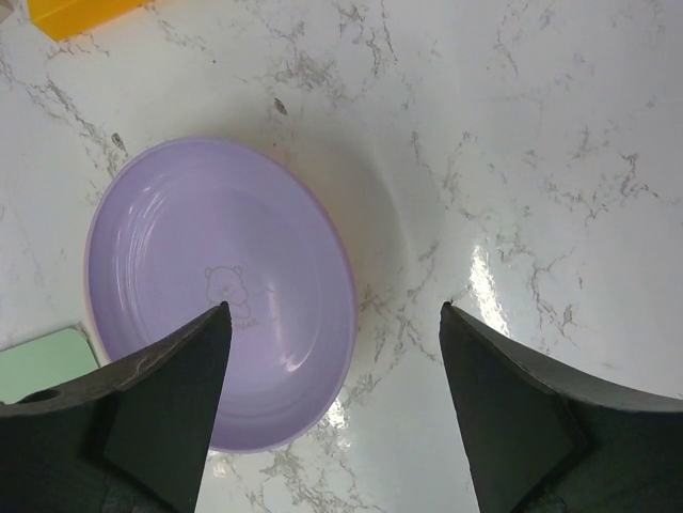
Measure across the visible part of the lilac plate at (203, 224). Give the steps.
Physical size ≈ 19.5 cm
Edge pixels: (108, 188), (340, 386)
Size in the image = √((340 − 108)² + (386 − 188)²) = 305 px
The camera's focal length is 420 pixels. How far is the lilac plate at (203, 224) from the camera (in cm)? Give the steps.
Depth = focal length × physical size ÷ size in the image = 420 × 19.5 ÷ 305 = 26.9 cm
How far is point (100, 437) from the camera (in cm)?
6.9
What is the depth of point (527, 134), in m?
0.249
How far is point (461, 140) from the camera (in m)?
0.257
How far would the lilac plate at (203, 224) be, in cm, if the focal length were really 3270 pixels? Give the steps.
Depth = focal length × physical size ÷ size in the image = 3270 × 19.5 ÷ 305 = 209.1 cm
